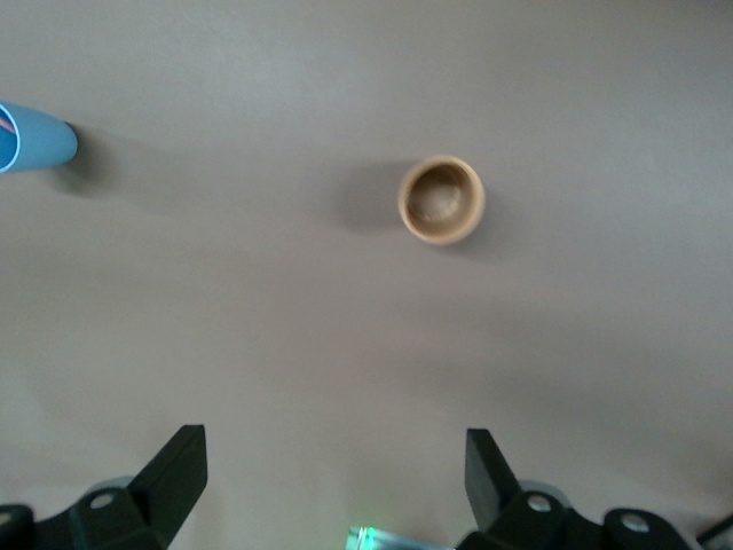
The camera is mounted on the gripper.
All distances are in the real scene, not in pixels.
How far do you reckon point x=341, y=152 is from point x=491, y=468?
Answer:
0.478 m
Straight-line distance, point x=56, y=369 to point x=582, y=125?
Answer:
0.792 m
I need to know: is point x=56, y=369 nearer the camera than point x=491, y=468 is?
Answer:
no
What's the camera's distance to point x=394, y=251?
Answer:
0.573 m
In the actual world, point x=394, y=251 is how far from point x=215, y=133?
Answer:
0.268 m
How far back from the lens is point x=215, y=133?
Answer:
0.551 m
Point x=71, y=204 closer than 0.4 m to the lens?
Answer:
no
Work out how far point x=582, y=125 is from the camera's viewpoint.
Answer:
0.521 m
